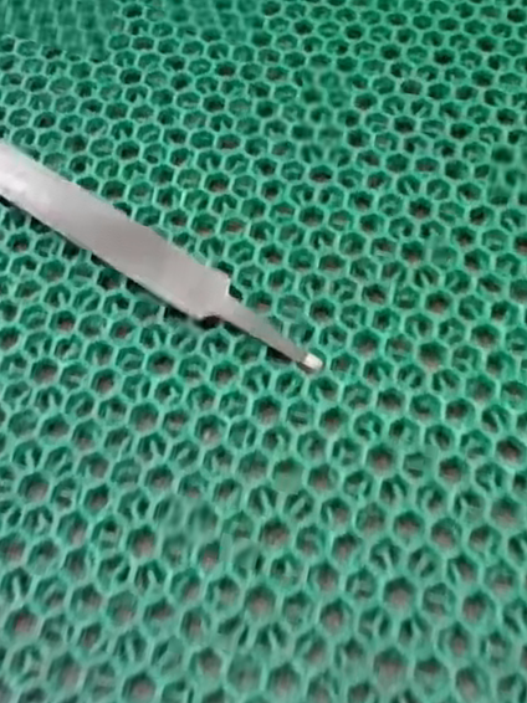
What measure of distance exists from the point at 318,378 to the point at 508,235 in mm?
93

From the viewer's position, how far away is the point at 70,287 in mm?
363

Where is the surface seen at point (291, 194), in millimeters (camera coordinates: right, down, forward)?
(11, -63, 376)

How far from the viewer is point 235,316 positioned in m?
0.348

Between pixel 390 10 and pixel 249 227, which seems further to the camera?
pixel 390 10

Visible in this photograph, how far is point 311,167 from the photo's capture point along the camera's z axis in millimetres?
381

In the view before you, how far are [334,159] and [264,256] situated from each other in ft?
0.177

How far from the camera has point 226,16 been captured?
0.424 m

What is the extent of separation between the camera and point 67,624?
0.305 metres

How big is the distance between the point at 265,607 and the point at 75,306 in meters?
0.131

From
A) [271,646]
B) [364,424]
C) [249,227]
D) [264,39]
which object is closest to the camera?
[271,646]

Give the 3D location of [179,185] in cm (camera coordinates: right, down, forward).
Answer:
(-3.4, -6.7, 38.1)

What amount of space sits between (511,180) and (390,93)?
0.214 ft

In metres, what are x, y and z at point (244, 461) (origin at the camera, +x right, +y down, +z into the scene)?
(-0.006, 0.036, 0.326)

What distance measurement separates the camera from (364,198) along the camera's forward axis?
1.221ft

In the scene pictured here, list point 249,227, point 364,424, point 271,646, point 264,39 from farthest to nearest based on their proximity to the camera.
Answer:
point 264,39
point 249,227
point 364,424
point 271,646

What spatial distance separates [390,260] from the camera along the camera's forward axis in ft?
1.175

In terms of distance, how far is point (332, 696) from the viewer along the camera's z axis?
0.290 meters

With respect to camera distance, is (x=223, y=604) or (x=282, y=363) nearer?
(x=223, y=604)

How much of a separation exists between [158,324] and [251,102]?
0.367 ft

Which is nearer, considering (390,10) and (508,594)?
(508,594)

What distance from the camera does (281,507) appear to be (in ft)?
1.041

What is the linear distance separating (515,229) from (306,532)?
140 mm
